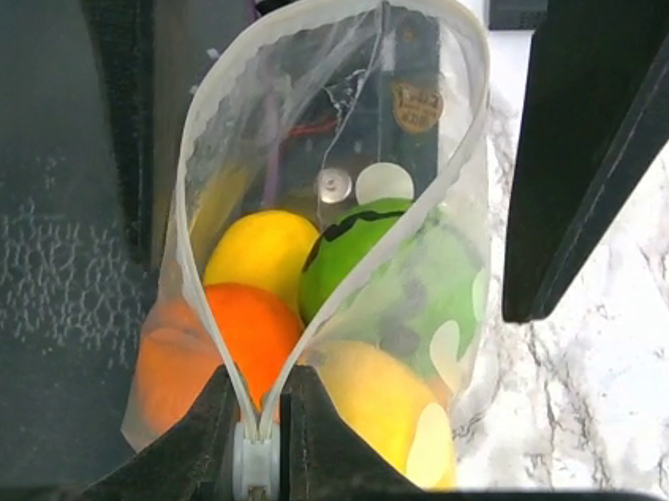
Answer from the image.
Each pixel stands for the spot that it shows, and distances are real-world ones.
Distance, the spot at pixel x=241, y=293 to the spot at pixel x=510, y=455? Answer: 26.2 centimeters.
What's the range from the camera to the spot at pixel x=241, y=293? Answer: 25.0 centimeters.
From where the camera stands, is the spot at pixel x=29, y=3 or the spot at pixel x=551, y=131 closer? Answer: The spot at pixel x=551, y=131.
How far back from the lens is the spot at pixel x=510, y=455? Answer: 42.0 centimeters.
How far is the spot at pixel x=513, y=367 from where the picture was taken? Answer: 43.6 centimeters.
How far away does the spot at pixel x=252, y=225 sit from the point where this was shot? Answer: 28.3 centimeters.
